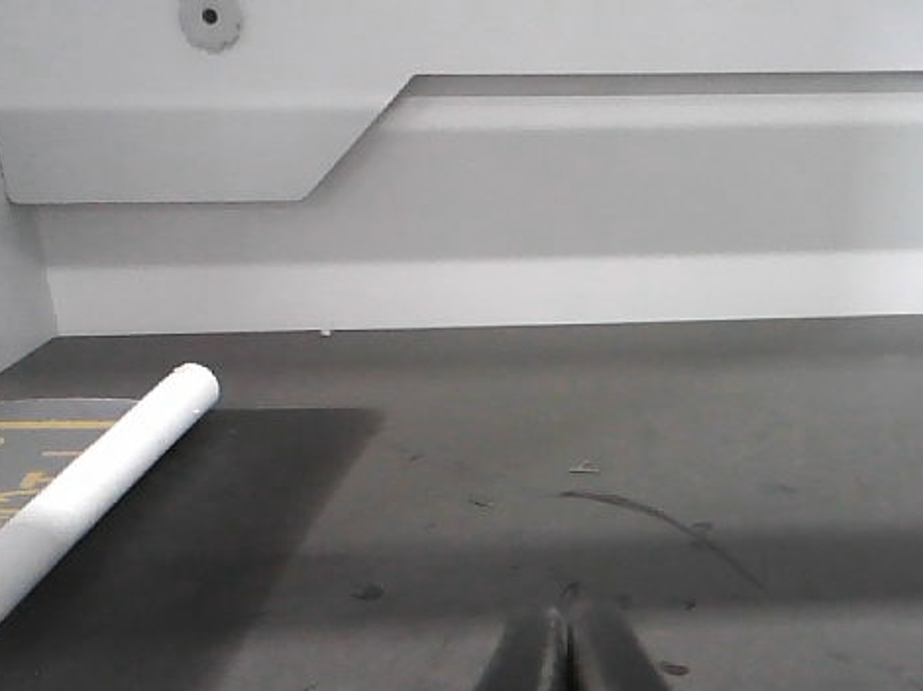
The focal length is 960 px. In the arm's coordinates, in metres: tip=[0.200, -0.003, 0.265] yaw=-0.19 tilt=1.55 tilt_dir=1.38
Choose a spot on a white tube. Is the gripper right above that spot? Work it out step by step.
White tube: at (6, 568)
Spot straight below the gripper: below the image
Offset right in the image ≈ -0.257 m
Offset up in the image ≈ 0.306 m
Image right, in the arm's axes = (cos(yaw), sin(yaw)) = (cos(-0.19), sin(-0.19)) = (0.982, -0.189)
Image up, in the arm's axes = (-sin(yaw), cos(yaw)) = (0.189, 0.982)
Move = offset right × image right + offset up × image up = -0.257 × (0.982, -0.189) + 0.306 × (0.189, 0.982) = (-0.195, 0.349) m
Target = tip + move = (0.200, -0.003) + (-0.195, 0.349) = (0.005, 0.346) m
Distance to move = √((-0.195)² + 0.349²) = 0.400 m
Lined up (within 0.02 m)? 0.400 ≥ 0.02, so no
